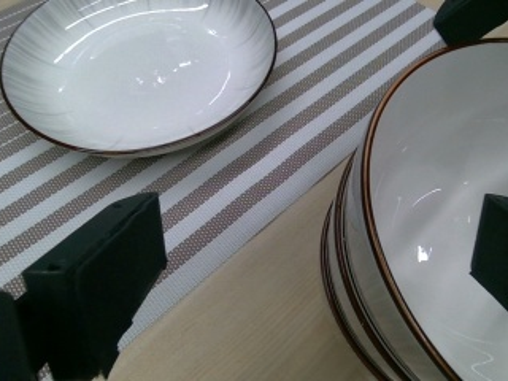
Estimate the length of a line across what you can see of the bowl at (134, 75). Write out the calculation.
True span ~ 16.8 cm
Edge pixels: (0, 78), (267, 78)
Span in pixels = 267 - 0 = 267 px
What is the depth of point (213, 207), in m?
0.213
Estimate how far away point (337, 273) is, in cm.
10.9
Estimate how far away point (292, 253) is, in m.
0.201
